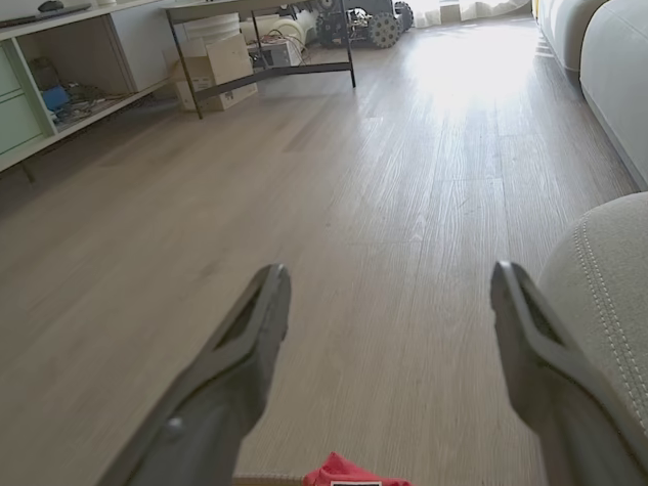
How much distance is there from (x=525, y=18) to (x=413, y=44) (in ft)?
2.69

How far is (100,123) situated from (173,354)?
2.11 meters

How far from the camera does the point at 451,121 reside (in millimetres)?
1747

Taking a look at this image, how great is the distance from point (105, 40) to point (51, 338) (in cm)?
152.7

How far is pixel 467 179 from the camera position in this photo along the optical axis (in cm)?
132.5

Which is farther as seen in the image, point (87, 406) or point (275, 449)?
point (87, 406)

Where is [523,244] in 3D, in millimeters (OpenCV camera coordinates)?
(412, 4, 1024)

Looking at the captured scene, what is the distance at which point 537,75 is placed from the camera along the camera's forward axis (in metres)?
2.03

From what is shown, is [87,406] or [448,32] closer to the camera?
[87,406]

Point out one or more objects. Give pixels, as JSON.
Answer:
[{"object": "dark-legged table", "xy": [264, 25]}]

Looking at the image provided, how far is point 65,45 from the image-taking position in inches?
88.35

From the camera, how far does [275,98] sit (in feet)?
8.34

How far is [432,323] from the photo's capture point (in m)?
0.88

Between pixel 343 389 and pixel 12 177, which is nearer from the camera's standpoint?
pixel 343 389

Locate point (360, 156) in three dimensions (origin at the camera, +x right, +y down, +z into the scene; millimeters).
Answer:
(119, -279, 1630)

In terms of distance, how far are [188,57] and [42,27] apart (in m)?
0.63

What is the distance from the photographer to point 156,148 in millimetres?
2157

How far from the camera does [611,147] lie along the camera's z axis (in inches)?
51.82
